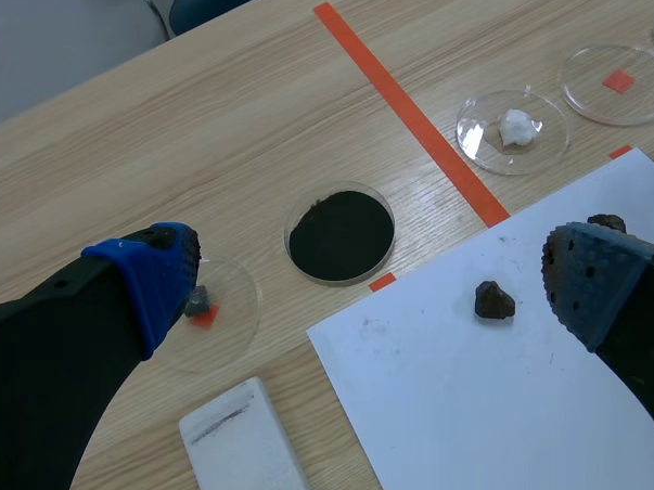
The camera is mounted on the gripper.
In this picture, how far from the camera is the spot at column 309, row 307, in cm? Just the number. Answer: 32.0
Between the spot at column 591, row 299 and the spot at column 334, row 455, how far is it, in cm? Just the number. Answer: 22.6
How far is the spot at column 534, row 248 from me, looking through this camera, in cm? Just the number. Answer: 30.9
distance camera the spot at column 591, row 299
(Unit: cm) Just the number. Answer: 9.2
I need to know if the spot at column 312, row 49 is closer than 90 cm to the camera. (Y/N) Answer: Y
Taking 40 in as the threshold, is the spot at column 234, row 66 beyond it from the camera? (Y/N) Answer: N
